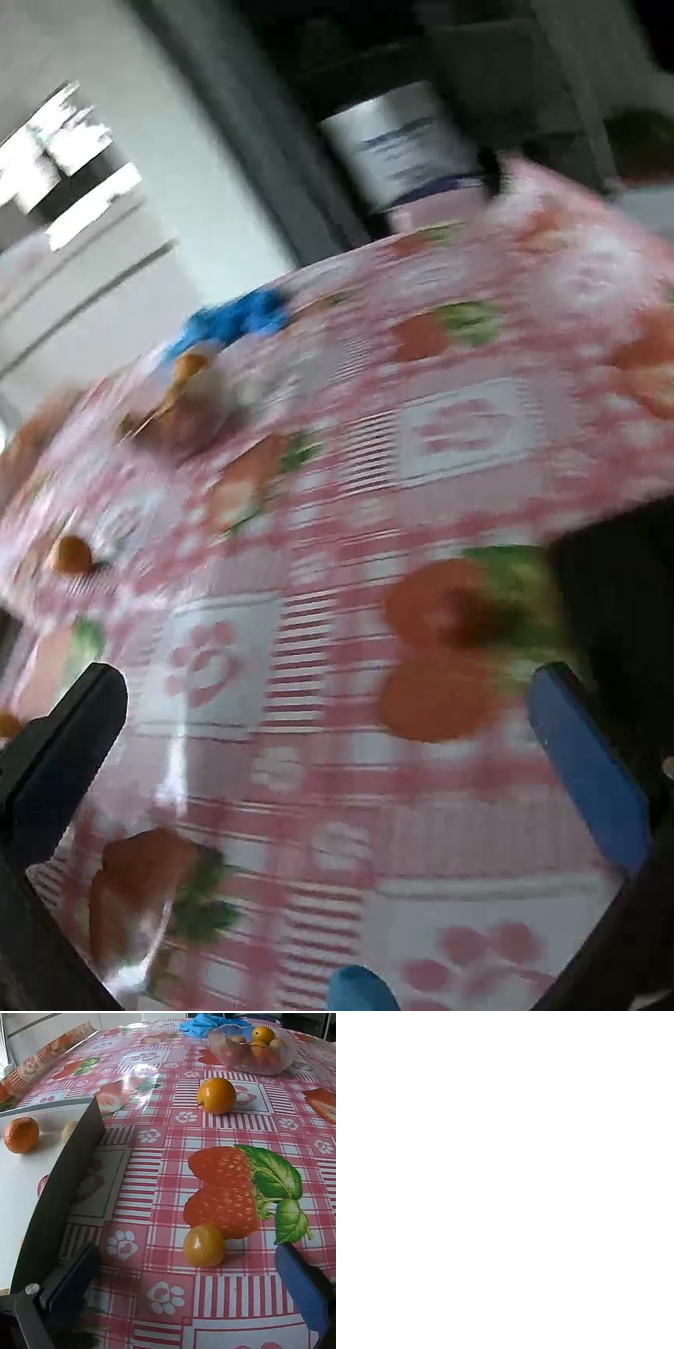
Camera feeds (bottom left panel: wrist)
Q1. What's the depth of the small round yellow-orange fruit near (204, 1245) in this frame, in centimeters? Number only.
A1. 10

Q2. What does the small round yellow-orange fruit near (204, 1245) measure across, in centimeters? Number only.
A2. 2

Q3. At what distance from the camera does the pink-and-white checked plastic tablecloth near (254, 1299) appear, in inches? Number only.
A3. 4

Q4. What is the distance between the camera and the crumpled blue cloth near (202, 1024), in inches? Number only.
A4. 14

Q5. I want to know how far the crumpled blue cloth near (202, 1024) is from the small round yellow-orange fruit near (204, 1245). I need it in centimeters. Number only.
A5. 43

